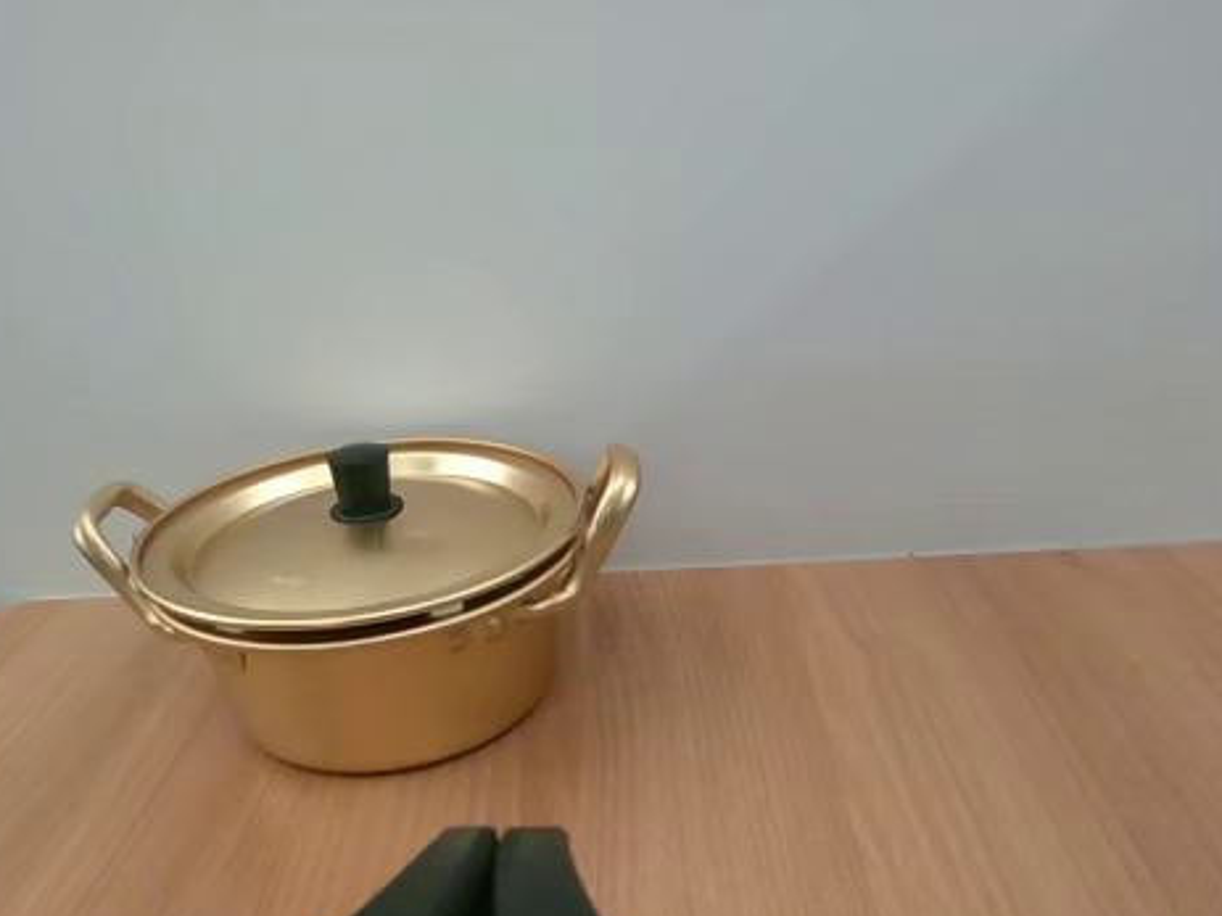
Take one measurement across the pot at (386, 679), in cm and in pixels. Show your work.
Real size ≈ 11.8 cm
Edge pixels: (347, 448), (400, 768)
Apparent size = sqrt((400 - 347)^2 + (768 - 448)^2) = 324 px
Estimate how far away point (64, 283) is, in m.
0.440
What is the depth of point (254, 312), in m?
0.444
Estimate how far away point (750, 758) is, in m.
0.368
